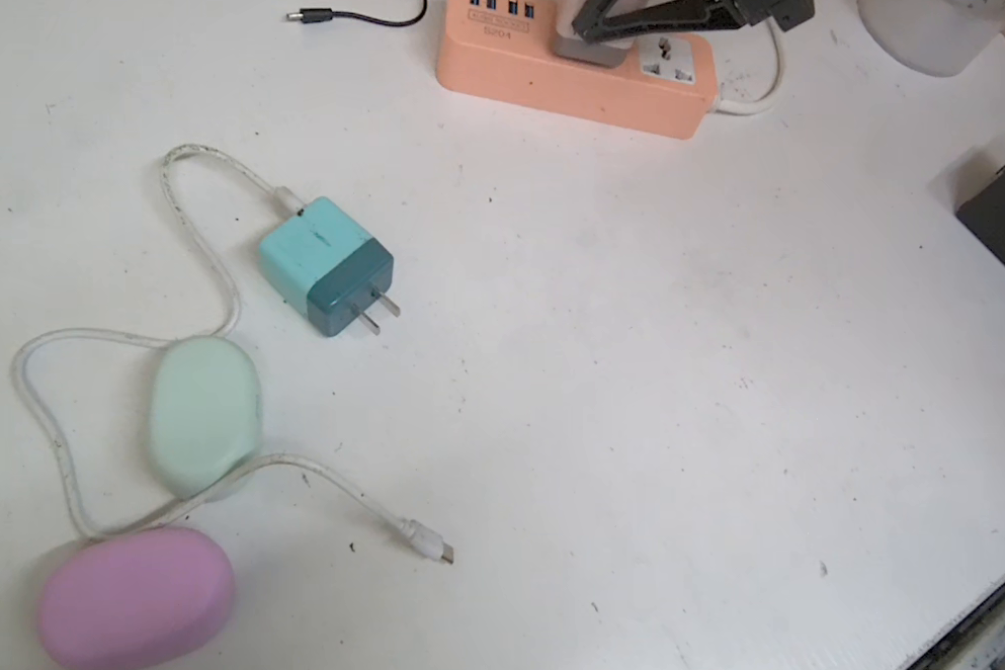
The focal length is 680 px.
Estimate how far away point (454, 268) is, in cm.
33.0
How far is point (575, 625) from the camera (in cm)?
27.3
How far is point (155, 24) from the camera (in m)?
0.351
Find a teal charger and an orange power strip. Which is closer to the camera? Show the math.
Teal charger: at (326, 261), depth ~ 28.6 cm
Orange power strip: at (656, 93), depth ~ 37.5 cm
Depths: 28.6 < 37.5
Closer: teal charger
